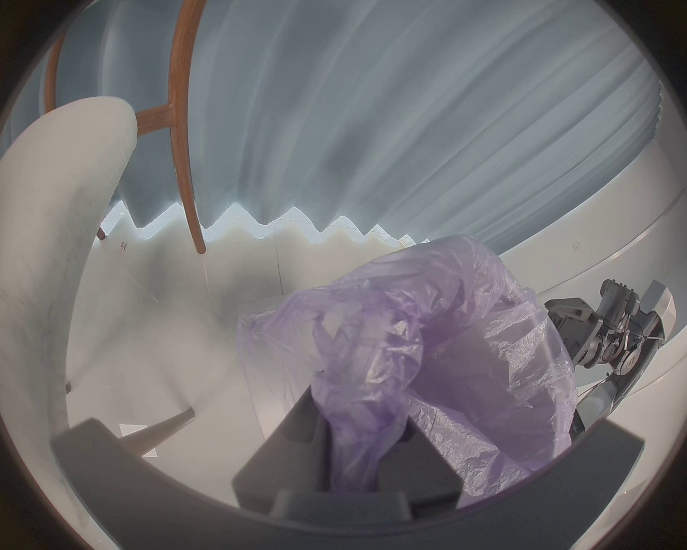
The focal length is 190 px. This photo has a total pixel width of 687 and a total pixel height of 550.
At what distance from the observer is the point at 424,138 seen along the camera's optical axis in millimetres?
433

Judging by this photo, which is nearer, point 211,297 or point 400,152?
point 211,297

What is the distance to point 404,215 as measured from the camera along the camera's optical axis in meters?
0.74

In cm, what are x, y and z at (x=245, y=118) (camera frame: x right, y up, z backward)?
(-20.9, 33.2, -28.9)

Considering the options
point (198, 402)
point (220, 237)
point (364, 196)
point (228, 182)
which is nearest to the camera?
point (198, 402)

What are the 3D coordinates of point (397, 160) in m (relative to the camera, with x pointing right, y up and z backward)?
(0.168, 0.356, -0.509)

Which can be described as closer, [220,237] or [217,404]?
[217,404]

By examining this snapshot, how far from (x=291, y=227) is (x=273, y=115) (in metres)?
0.37

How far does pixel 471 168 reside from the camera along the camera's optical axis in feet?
1.71

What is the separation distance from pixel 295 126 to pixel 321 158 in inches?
6.73

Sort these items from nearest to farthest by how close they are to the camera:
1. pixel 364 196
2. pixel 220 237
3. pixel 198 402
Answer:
pixel 198 402 → pixel 220 237 → pixel 364 196

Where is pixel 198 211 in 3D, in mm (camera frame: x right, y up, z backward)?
(-338, 148, -350)

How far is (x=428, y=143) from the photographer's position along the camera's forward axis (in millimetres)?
440

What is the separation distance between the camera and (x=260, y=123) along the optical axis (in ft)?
1.00

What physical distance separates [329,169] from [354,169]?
76mm

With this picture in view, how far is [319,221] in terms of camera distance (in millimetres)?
600

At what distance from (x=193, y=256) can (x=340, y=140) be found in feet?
1.60

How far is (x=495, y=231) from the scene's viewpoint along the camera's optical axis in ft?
3.58

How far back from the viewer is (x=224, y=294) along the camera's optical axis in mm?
427

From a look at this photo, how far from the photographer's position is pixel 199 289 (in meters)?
0.40

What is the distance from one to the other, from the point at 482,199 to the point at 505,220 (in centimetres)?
48.1

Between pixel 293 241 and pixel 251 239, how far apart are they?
13.8cm

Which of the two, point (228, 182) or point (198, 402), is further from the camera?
point (228, 182)
